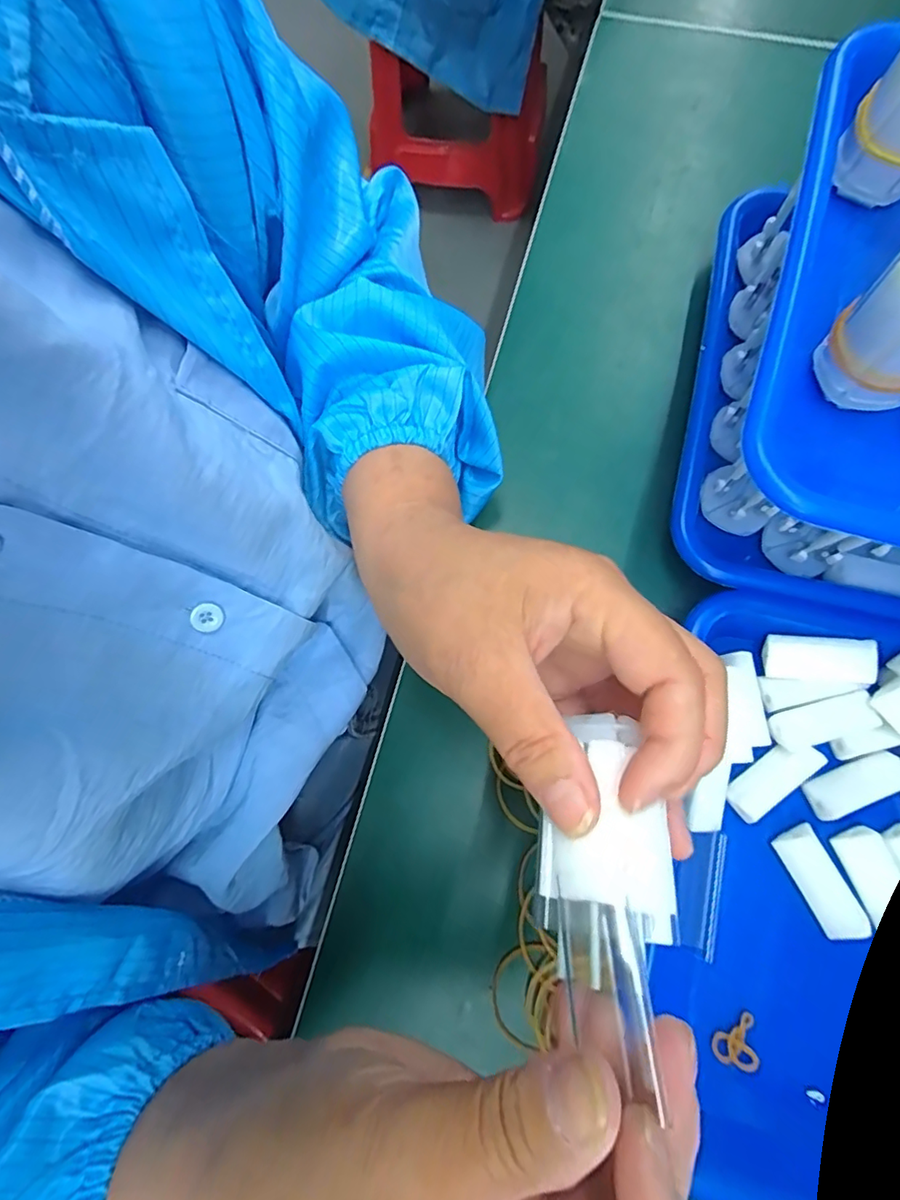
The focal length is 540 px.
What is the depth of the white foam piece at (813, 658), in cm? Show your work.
Edges: (761, 657), (878, 663)
Physical size ≈ 5.7 cm
Size in pixels = √((878 - 761)² + (663 - 657)²) = 117 px
Depth = focal length × physical size / size in pixels = 540 × 5.7 / 117 = 26.3 cm
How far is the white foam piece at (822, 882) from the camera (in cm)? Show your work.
Edges: (789, 829), (854, 940)
Physical size ≈ 5.9 cm
Size in pixels = √((854 - 789)² + (940 - 829)²) = 129 px
Depth = focal length × physical size / size in pixels = 540 × 5.9 / 129 = 24.7 cm
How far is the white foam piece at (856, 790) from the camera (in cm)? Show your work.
Edges: (807, 800), (899, 760)
Physical size ≈ 4.9 cm
Size in pixels = √((899 - 807)² + (800 - 760)²) = 100 px
Depth = focal length × physical size / size in pixels = 540 × 4.9 / 100 = 26.5 cm
